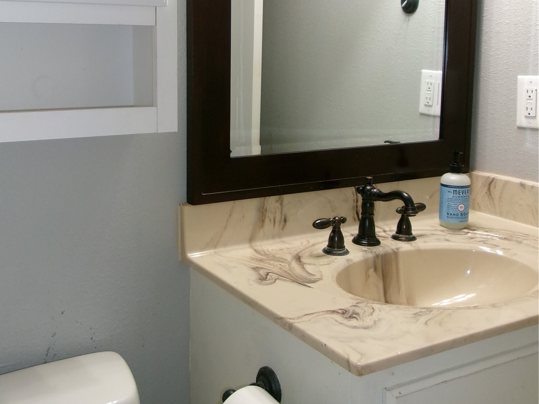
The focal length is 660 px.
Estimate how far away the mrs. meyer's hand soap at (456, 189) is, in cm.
157.0
